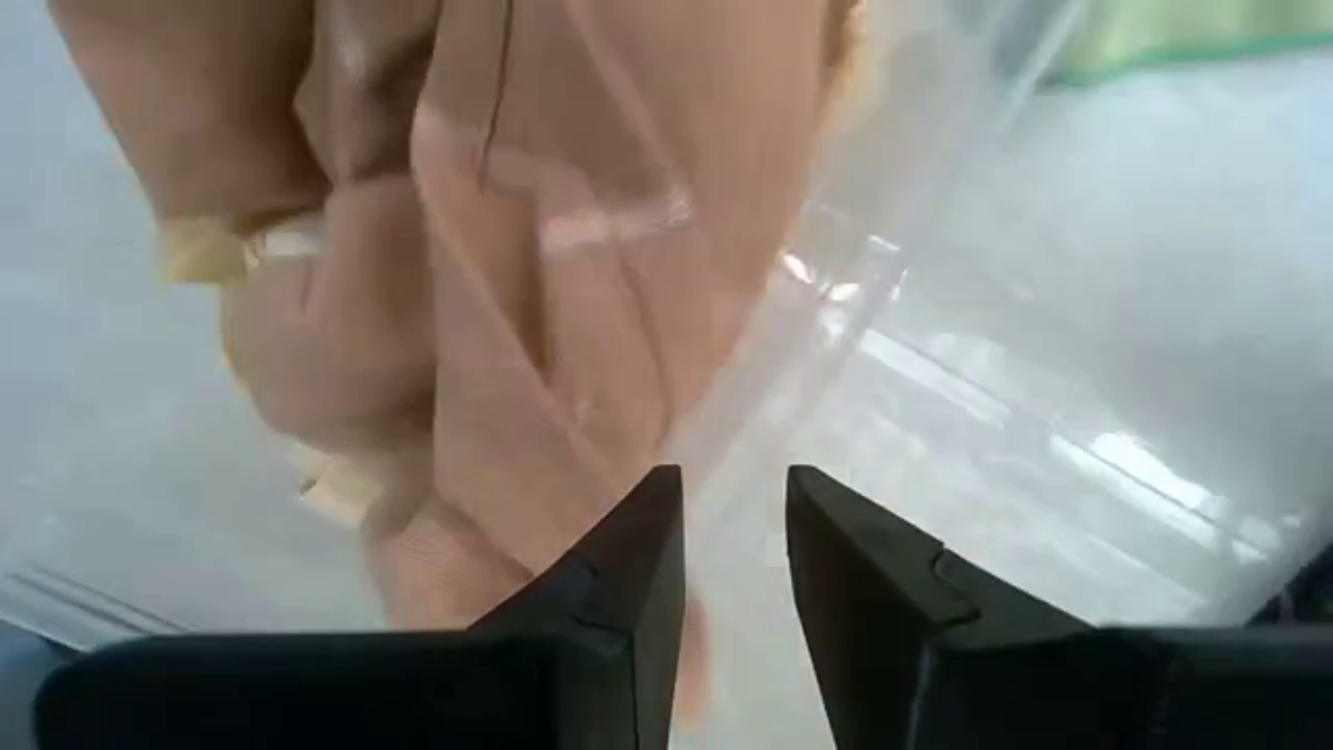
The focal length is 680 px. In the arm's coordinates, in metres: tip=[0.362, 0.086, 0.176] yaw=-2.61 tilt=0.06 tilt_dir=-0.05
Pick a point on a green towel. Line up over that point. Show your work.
Green towel: pixel (1136, 34)
Spot straight below the gripper: (726, 280)
Gap right in the image ~ 0.154 m
Gap up in the image ~ 0.095 m
Image right, in the arm's axes = (cos(yaw), sin(yaw)) = (cos(-2.61), sin(-2.61)) = (-0.862, -0.507)
Image up, in the arm's axes = (-sin(yaw), cos(yaw)) = (0.507, -0.862)
Move = gap right * image right + gap up * image up = 0.154 * (-0.862, -0.507) + 0.095 * (0.507, -0.862) = (-0.085, -0.160) m
Target = tip + move = (0.362, 0.086) + (-0.085, -0.160) = (0.277, -0.074) m
Distance to move = sqrt((-0.085)**2 + (-0.160)**2) = 0.181 m
Lined up to begin with (within 0.02 m)? 0.181 >= 0.02, so no
